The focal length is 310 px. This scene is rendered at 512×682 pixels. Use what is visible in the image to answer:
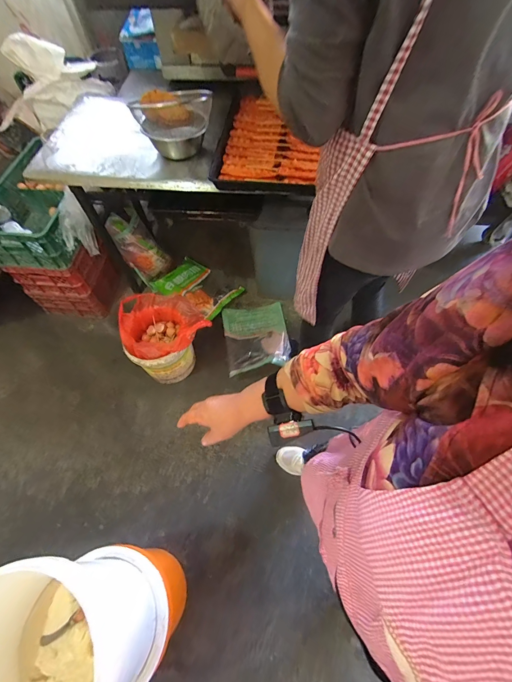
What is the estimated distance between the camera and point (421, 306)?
0.24 metres

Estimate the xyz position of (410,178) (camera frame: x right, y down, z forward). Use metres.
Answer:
(0.255, -0.268, 0.513)

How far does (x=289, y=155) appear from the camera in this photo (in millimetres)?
990

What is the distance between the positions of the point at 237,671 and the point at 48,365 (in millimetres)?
1358

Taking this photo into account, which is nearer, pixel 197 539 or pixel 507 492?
pixel 507 492

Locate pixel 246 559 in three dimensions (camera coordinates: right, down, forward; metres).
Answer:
(-0.032, 0.772, 1.102)

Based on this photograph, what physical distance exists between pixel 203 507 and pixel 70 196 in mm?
1293

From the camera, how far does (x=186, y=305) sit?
4.159 ft

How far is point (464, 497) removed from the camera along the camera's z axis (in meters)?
0.18

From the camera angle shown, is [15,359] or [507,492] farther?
[15,359]

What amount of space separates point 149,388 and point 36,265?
0.69 meters

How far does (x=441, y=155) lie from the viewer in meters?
0.51

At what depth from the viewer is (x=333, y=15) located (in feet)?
1.13

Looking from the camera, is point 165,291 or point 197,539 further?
point 165,291

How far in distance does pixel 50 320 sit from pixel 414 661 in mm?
1883

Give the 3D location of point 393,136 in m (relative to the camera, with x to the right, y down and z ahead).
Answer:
(0.202, -0.300, 0.455)

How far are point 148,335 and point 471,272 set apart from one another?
1292 millimetres

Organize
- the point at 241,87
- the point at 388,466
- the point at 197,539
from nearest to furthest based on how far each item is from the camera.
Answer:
the point at 388,466, the point at 197,539, the point at 241,87

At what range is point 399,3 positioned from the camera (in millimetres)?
325

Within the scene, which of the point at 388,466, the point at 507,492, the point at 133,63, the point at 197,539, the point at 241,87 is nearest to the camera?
the point at 507,492

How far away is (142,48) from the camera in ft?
4.48

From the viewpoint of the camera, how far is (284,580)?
105.3 cm

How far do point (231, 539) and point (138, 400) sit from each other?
0.68m
